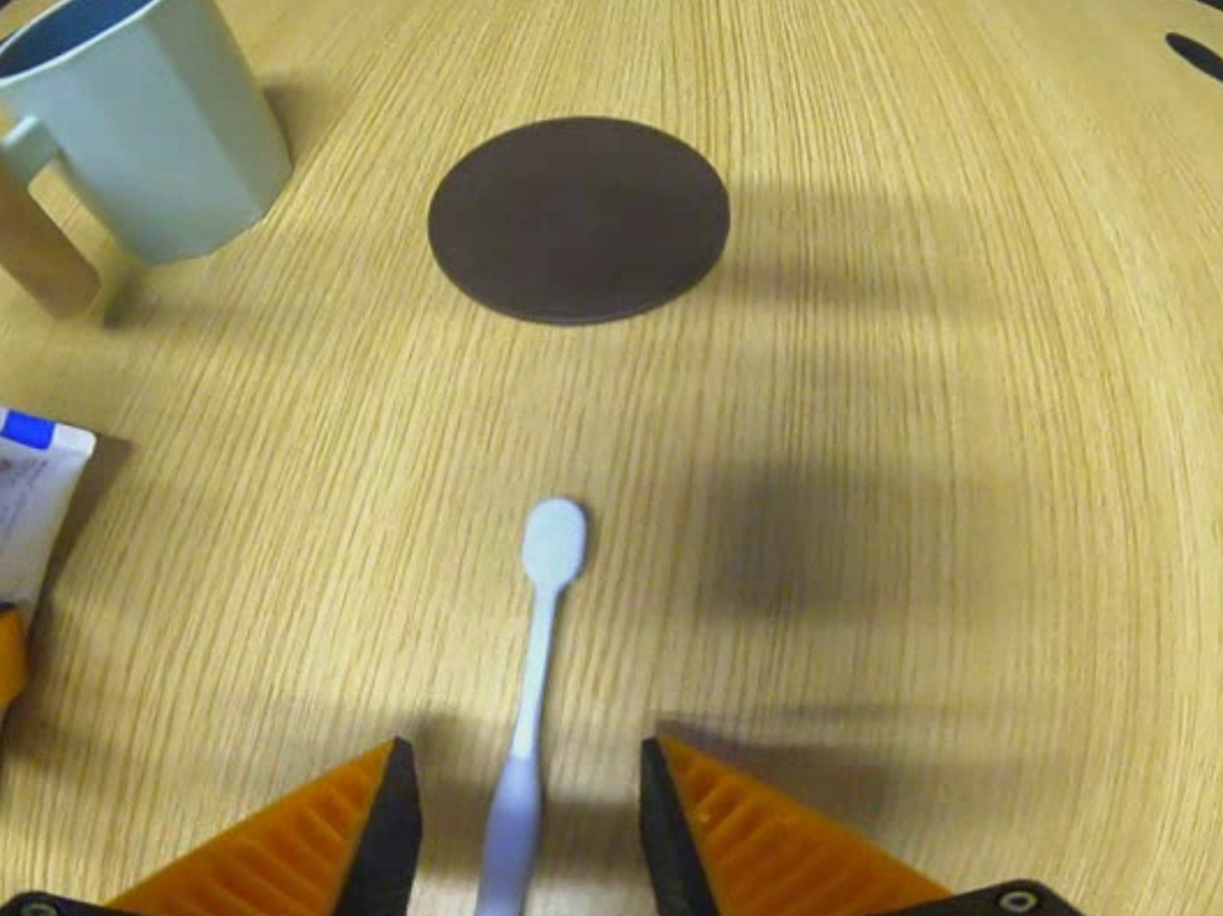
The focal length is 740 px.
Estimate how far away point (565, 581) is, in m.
0.15
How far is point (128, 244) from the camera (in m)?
0.21
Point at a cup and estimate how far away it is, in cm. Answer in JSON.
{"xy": [137, 137], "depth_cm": 17.1}
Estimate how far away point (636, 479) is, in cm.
16.2
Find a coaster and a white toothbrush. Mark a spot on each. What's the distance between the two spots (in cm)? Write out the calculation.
Coaster: at (579, 220), depth: about 19.7 cm
White toothbrush: at (519, 785), depth: about 13.3 cm
Offset in the image plane: about 14.8 cm
Depth offset = 19.7 - 13.3 = 6.4 cm
Distance = sqrt(offset in the image plane^2 + depth offset^2) = sqrt(14.8^2 + 6.4^2) = 16.1 cm
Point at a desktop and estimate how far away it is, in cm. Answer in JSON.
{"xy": [997, 507], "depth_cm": 14.4}
